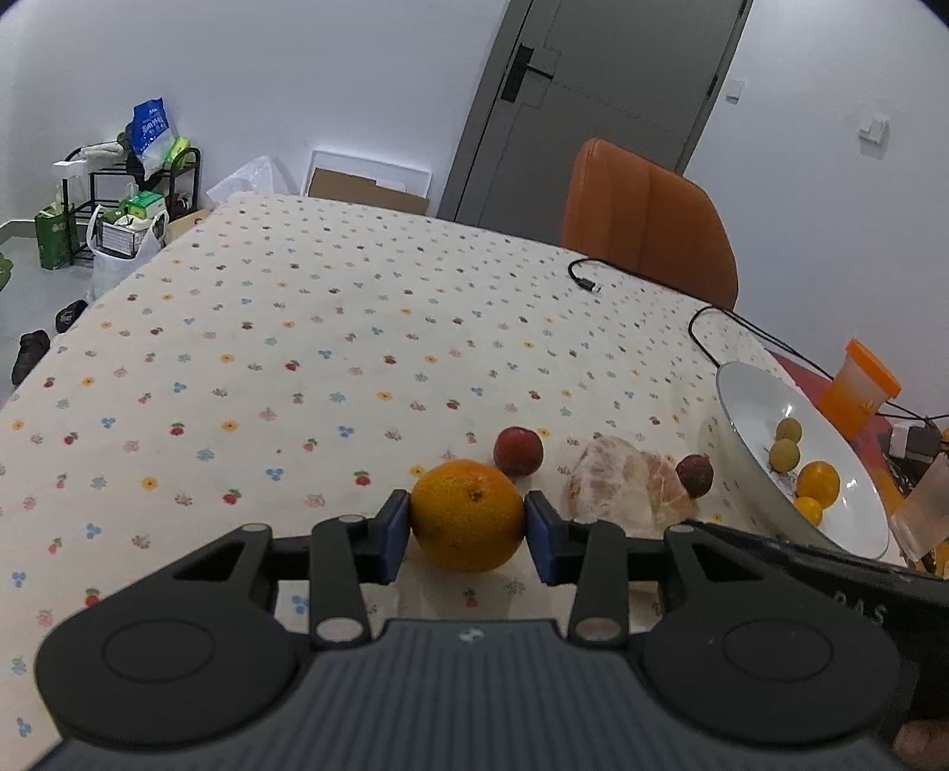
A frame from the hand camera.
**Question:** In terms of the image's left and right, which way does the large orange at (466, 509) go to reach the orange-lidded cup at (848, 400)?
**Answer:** right

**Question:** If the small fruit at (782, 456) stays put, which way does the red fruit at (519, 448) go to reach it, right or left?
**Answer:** right

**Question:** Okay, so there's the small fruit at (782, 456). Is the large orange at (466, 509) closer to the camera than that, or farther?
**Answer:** closer

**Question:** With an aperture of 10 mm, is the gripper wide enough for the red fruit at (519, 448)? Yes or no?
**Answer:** no

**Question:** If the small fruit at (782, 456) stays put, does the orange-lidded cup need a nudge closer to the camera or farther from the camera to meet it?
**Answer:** closer

